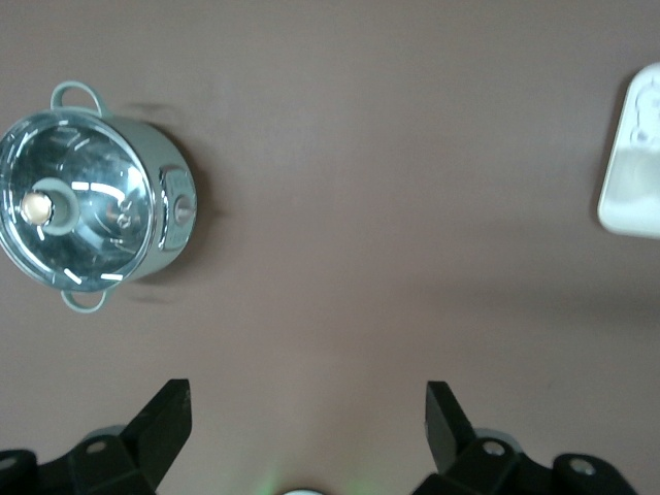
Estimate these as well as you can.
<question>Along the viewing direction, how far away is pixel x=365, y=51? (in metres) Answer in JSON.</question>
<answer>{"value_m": 0.57}</answer>
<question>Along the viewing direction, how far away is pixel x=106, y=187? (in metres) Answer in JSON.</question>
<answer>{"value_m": 0.58}</answer>
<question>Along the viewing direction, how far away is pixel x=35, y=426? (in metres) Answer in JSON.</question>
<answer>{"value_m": 0.76}</answer>
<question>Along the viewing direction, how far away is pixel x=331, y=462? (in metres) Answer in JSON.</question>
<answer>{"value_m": 0.70}</answer>
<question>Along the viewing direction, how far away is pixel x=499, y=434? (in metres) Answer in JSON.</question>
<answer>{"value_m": 0.65}</answer>
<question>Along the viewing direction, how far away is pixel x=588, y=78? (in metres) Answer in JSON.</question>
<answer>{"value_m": 0.54}</answer>
